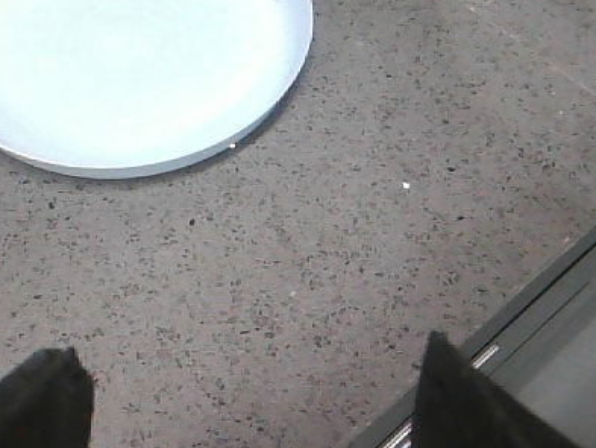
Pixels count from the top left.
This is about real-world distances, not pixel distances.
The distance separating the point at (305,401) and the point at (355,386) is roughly 20 millimeters.
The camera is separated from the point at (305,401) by 278 millimeters.
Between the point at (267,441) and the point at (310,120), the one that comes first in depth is the point at (267,441).
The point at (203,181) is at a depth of 331 millimeters.
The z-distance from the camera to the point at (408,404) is 291 millimeters.
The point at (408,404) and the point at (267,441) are 59 millimeters apart.
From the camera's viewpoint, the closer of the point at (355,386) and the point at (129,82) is the point at (355,386).
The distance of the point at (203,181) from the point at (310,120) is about 61 millimeters.
